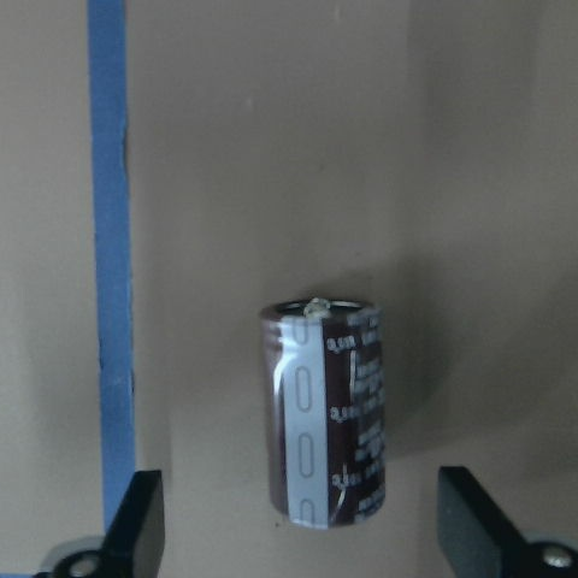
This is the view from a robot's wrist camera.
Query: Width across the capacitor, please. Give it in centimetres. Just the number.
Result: 2.9
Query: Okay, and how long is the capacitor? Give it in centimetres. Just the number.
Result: 5.6
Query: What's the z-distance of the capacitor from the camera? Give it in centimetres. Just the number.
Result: 12.8
